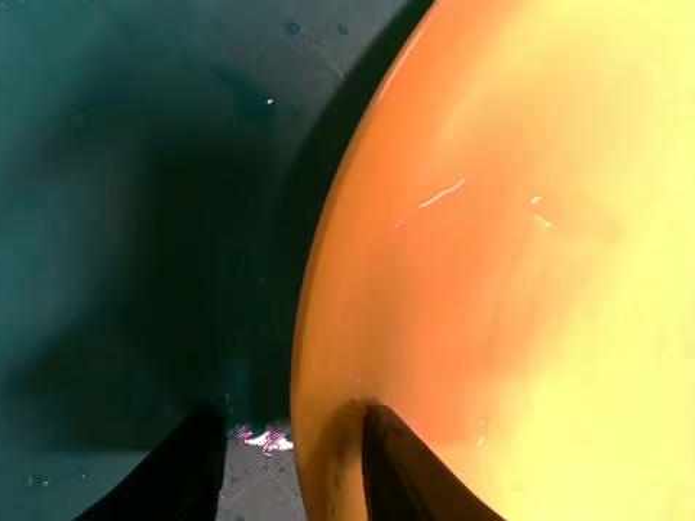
Relative to the jaws, the side-to-side position of the plate @ <523, 261> is 2 inches right.
